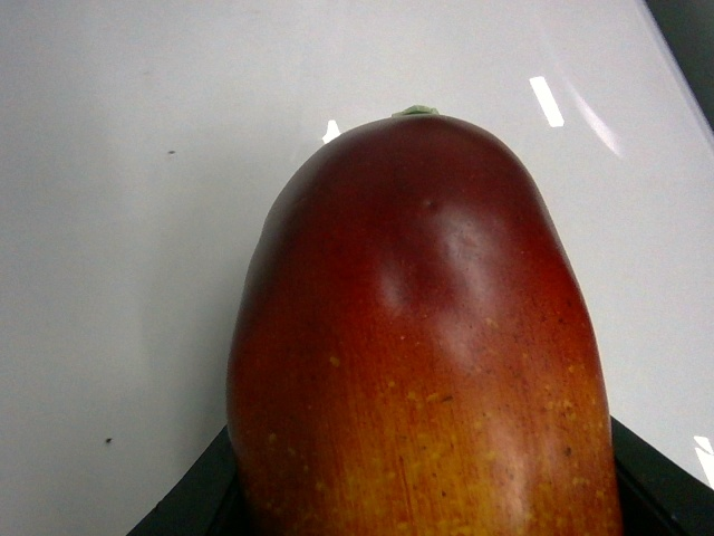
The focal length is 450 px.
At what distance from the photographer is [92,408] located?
10.0 cm

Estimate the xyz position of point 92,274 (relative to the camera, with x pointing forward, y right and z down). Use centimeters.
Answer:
(10.8, -6.6, -0.1)

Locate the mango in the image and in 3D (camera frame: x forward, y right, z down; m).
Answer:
[424, 336], at (0.062, 0.008, 0.008)

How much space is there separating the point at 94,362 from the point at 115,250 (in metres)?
0.03

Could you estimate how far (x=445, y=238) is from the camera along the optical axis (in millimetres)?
67

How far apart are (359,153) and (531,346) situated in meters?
0.04

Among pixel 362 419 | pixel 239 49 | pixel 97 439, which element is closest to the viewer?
pixel 362 419

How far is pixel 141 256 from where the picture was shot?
11.1 centimetres

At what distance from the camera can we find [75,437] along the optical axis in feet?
0.32

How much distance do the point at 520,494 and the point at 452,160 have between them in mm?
50

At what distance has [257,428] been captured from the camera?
0.06 metres

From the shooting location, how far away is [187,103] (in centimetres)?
12.5

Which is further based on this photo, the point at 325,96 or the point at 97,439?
the point at 325,96

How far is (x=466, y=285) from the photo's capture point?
65 millimetres

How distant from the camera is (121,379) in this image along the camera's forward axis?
0.10 m

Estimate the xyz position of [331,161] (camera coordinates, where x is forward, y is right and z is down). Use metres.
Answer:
(0.076, -0.006, -0.020)

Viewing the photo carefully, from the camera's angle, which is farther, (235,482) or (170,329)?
(170,329)
